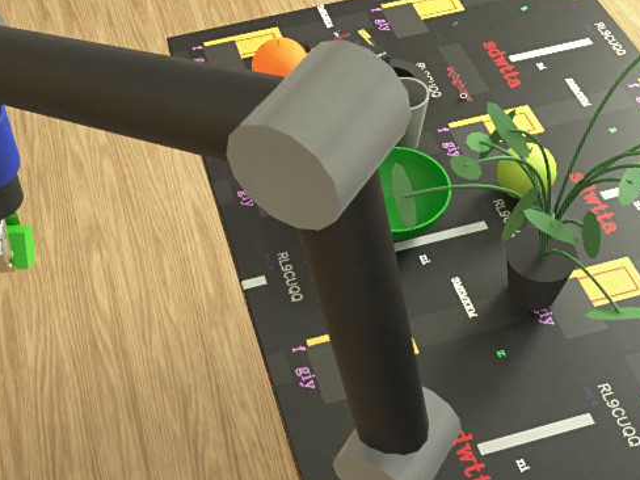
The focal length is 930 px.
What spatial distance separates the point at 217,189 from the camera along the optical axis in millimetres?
1259

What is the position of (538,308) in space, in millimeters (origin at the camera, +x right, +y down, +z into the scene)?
(260, 82, 1111)

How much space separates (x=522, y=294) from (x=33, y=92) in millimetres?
632

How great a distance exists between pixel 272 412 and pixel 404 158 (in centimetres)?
75.1

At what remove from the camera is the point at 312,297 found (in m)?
1.138

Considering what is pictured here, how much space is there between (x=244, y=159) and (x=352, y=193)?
0.225 feet

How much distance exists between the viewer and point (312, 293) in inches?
44.95

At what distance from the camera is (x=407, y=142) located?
127.2 cm

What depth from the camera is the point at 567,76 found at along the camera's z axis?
1385 millimetres

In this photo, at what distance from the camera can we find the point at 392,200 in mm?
1232

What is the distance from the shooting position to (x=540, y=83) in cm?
137.8

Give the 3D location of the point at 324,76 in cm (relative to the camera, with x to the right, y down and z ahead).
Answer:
(0.3, -9.7, 55.3)

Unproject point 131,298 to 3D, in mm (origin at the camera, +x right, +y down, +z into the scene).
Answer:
(-407, 126, 1986)

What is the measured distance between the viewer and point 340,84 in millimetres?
549

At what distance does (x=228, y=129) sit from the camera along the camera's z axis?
57.9 cm
